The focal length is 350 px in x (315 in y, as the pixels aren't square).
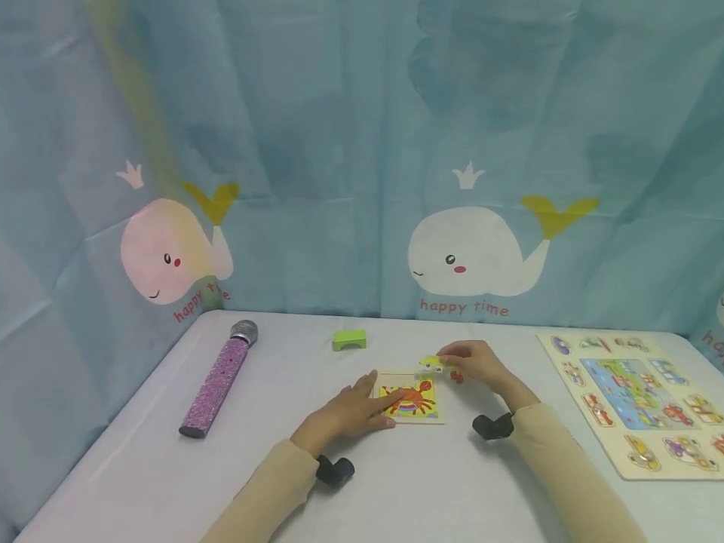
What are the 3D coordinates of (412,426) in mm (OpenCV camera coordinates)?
(76, 259, 525)

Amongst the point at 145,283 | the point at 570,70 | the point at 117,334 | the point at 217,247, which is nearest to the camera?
the point at 570,70

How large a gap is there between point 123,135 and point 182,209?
178 millimetres

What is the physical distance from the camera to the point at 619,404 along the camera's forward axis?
1.781 ft

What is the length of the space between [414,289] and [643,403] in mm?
427

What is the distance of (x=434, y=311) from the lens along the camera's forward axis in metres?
0.733

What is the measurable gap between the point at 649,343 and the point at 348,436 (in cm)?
63.1

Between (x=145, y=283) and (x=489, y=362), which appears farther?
(x=145, y=283)

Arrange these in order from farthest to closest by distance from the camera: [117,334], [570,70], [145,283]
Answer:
1. [145,283]
2. [117,334]
3. [570,70]

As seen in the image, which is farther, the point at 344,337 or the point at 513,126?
the point at 344,337

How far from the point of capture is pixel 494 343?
26.76 inches

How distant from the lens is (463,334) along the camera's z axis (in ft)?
2.313

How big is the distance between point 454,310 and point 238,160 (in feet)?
1.683

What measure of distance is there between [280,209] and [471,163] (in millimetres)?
334

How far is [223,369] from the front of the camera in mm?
581

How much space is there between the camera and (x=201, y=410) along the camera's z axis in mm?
516

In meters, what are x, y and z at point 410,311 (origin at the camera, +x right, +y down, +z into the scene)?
(0.105, 0.095, 0.744)

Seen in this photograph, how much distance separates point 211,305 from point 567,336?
2.485 ft

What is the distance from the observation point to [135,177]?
0.567 meters

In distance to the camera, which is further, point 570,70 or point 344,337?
point 344,337

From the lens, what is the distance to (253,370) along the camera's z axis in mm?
613

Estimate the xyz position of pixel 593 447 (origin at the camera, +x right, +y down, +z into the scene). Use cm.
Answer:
(32.7, 27.6, 48.2)

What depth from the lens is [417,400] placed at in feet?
1.836
